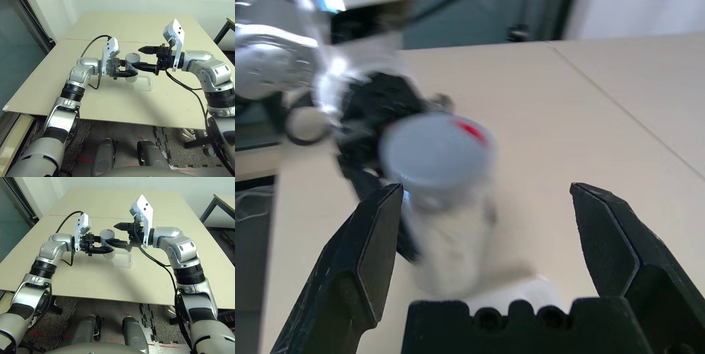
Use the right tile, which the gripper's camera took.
Could you work out the distance between the surface at 255,138 and the surface at 560,150? No need to be exact. roughly 1132 mm
I'd like the distance from the camera to the surface at 560,150. No need to be exact. 465 mm or so.
Compute the norm of the vector from the surface at 636,105 to the surface at 320,186. No need to be exact. That's roughly 593 mm.
Next, the distance between the surface at 350,194 and the surface at 343,37. No need to be exact. That's roughly 242 mm.
If I'm looking through this camera, how far away is the surface at 320,186? No need to be exact. About 377 mm.
